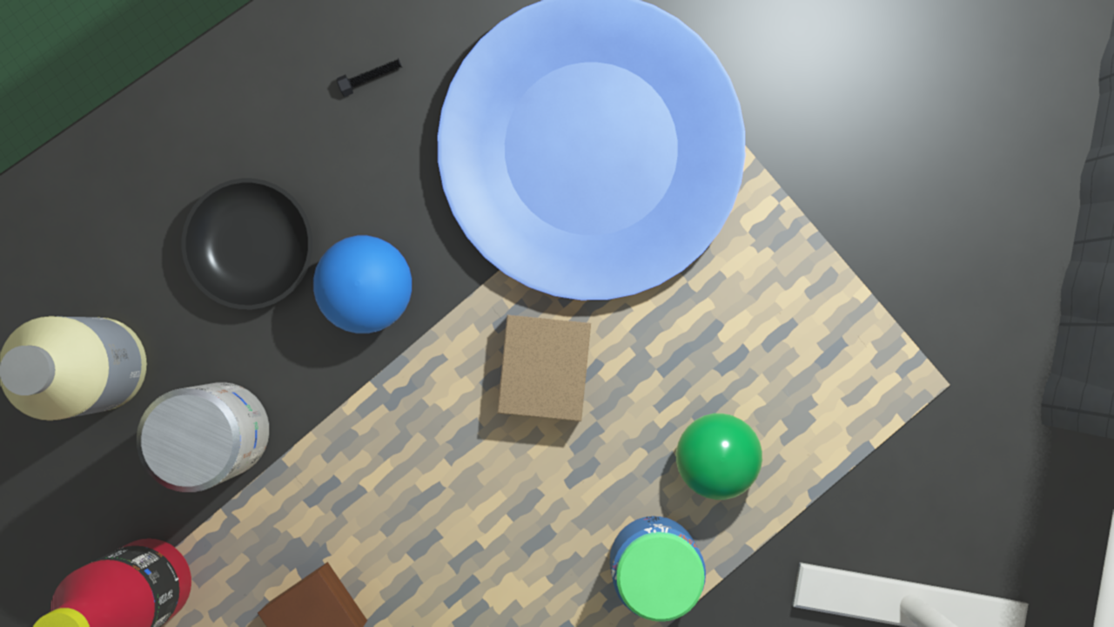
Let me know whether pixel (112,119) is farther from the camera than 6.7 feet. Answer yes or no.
No.

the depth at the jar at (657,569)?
Approx. 3.8 feet.

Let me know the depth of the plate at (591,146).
Approx. 4.1 feet.

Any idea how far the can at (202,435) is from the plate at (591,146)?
Approx. 1.1 feet.

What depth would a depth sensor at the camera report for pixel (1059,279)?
Approx. 4.1 feet.

